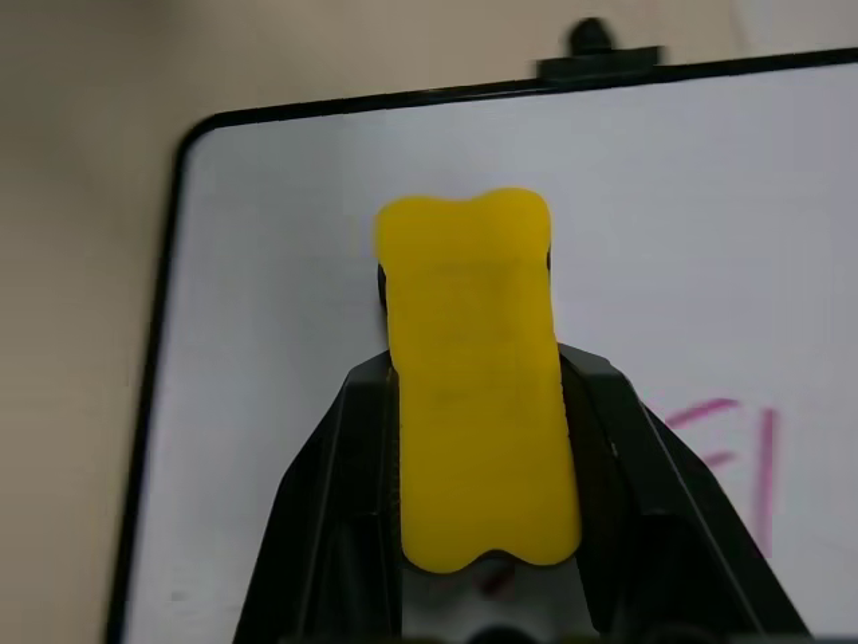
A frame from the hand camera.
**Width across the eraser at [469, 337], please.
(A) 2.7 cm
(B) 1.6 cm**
(A) 2.7 cm

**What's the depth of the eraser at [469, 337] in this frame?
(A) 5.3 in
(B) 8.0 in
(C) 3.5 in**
(C) 3.5 in

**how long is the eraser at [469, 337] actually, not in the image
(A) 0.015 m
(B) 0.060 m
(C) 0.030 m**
(B) 0.060 m

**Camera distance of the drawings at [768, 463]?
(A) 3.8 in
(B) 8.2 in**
(A) 3.8 in

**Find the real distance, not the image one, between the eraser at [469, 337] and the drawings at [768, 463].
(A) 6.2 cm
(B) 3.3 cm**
(A) 6.2 cm

